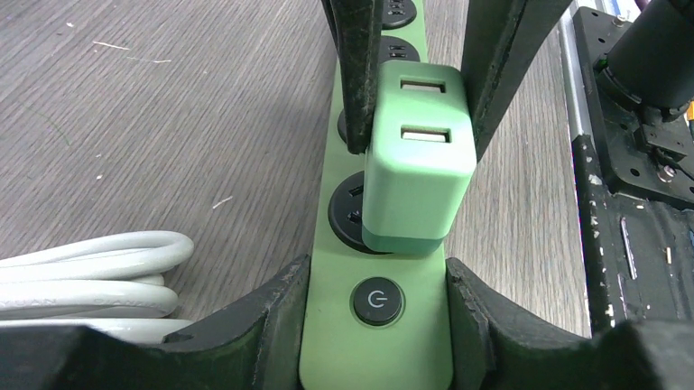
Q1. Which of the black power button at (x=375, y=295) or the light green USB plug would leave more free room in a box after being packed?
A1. the black power button

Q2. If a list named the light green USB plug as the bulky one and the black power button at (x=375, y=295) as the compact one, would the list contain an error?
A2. no

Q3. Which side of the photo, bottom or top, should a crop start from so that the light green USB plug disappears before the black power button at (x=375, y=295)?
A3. top

